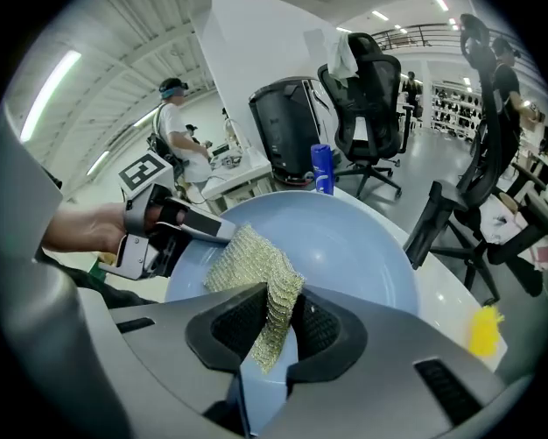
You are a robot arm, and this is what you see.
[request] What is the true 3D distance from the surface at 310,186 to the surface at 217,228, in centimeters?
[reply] The distance is about 133.5 cm.
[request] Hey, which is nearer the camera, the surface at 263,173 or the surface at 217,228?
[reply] The surface at 217,228 is closer to the camera.
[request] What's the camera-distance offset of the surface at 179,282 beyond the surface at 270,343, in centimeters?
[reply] Estimated 4.5 cm.
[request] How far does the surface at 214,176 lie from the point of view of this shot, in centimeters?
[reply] 102.5 cm or so.
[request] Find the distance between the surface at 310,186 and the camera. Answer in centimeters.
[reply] The depth is 135.3 cm.
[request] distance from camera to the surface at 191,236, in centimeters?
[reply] That's 15.7 cm.
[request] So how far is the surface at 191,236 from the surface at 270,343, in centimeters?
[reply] Close to 15.0 cm.
